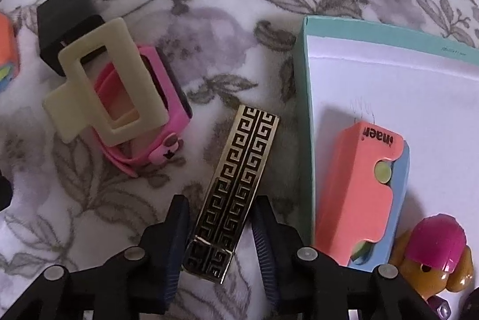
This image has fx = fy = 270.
Operator: open gripper how much for the gold bar?
[A] 0.057 m [B] 0.020 m [C] 0.034 m
Robot: B
Operator: i need the depth for the gold bar
[A] 0.116 m [B] 0.062 m [C] 0.033 m
Robot: A
